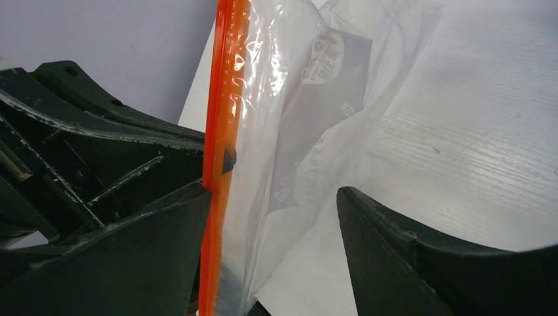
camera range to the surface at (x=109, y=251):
6.4 centimetres
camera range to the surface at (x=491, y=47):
28.4 centimetres
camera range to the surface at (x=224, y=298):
16.4 centimetres
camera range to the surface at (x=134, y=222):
8.4 centimetres
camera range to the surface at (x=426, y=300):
6.4 centimetres
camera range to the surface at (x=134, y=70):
57.5 centimetres
